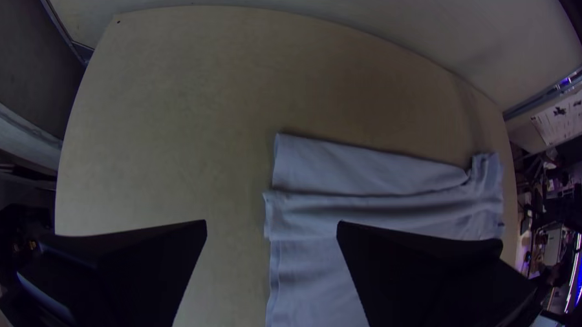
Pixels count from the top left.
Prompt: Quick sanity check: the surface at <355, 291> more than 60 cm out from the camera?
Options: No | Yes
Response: No

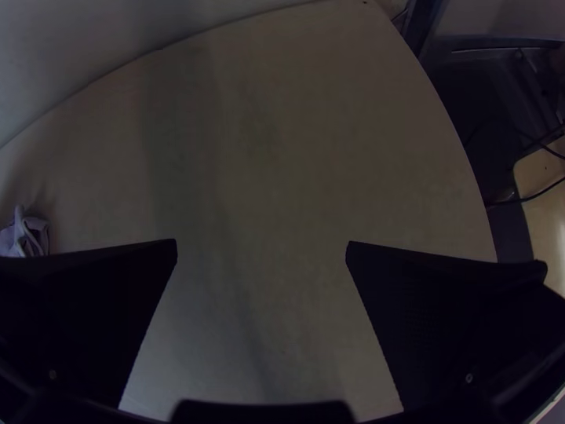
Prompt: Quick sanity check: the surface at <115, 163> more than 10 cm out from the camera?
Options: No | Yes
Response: Yes

